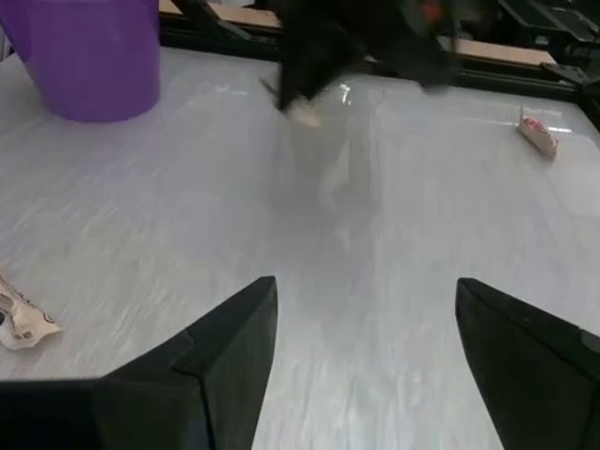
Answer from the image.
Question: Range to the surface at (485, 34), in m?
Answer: 2.02 m from the camera.

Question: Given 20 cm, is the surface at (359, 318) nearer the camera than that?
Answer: nope

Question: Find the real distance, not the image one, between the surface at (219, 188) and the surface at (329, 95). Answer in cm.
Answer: Looks like 21 cm.

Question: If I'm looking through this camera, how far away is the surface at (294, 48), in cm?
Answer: About 29 cm from the camera.

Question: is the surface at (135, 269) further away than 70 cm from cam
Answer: nope

